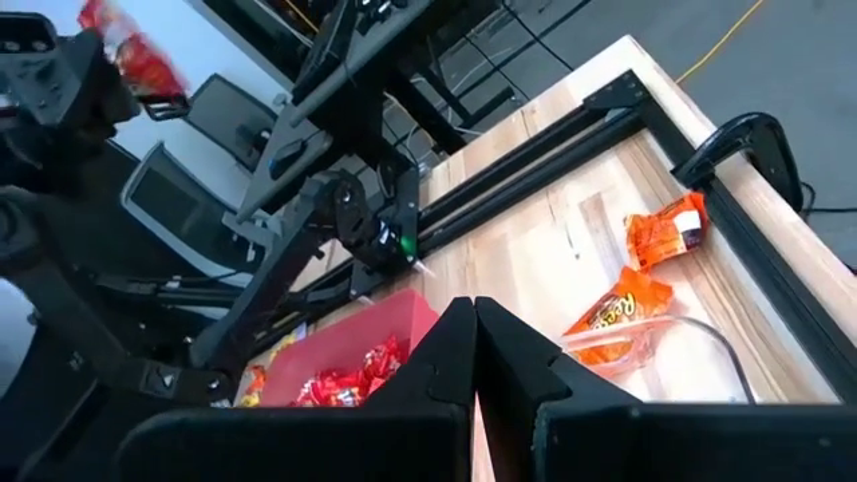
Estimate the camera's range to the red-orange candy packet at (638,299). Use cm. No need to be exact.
34
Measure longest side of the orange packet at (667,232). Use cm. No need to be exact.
6
